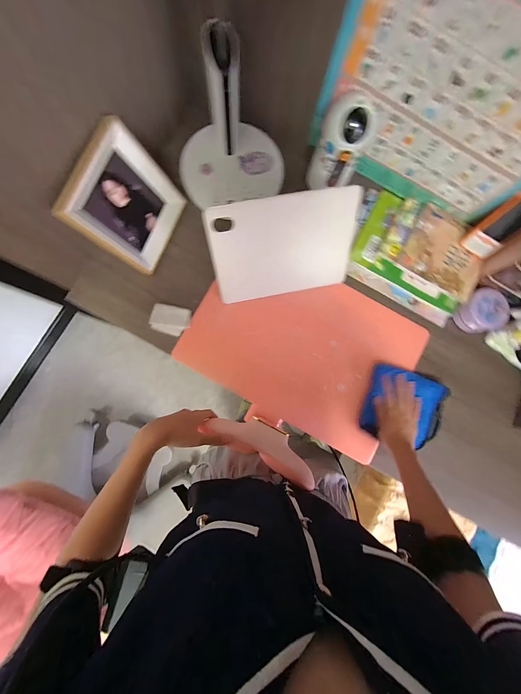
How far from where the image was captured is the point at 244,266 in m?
0.495

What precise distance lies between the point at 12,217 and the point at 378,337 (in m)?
0.656

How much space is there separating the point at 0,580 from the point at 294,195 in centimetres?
96.0

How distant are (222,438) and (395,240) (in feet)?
1.749

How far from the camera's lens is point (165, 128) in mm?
517

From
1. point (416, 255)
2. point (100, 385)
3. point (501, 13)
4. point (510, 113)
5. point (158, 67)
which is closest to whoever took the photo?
point (501, 13)

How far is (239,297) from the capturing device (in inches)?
21.21

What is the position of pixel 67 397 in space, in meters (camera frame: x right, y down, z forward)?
(-0.945, 0.248, 1.282)

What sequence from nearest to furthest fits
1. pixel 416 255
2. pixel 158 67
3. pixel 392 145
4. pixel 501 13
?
1. pixel 501 13
2. pixel 158 67
3. pixel 392 145
4. pixel 416 255

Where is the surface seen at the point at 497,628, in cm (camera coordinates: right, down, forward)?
(19.1, 22.8, 21.1)

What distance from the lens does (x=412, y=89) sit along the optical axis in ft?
1.328

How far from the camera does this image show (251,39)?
48.2 centimetres

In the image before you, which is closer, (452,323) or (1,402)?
(452,323)

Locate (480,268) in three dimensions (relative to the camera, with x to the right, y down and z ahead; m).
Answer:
(0.465, -0.167, 0.554)

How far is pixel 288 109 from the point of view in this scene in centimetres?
52.9

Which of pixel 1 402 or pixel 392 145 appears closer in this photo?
pixel 392 145

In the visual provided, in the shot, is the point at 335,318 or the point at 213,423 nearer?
the point at 213,423

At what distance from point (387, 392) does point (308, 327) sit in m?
0.208

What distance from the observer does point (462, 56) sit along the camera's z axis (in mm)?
351

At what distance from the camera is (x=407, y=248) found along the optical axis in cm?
55.4

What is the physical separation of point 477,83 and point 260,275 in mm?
408

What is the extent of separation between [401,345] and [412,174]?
35.1 centimetres

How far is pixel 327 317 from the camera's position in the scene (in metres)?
0.556
